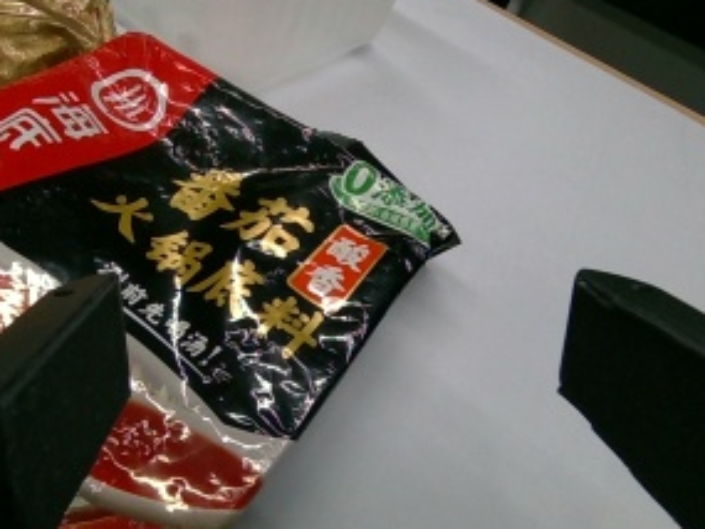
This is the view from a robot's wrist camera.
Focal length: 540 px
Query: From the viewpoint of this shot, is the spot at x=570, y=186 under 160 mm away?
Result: No.
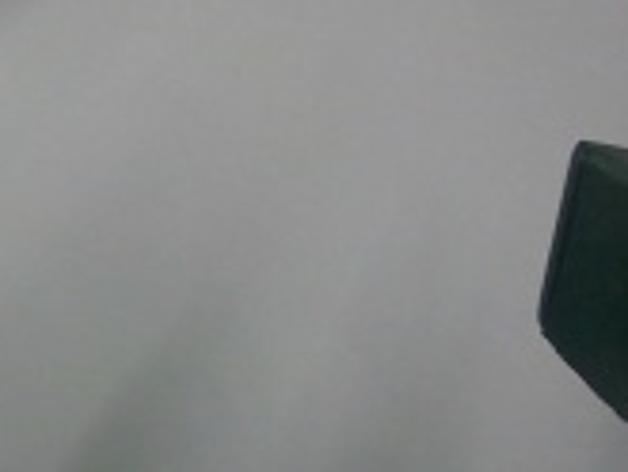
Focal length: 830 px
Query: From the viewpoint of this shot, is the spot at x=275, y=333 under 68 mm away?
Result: No.
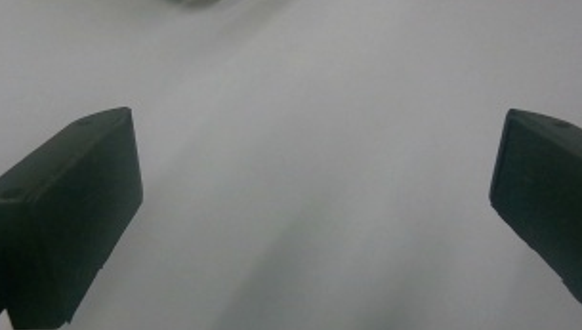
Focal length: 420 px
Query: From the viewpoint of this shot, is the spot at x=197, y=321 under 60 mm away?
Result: No.
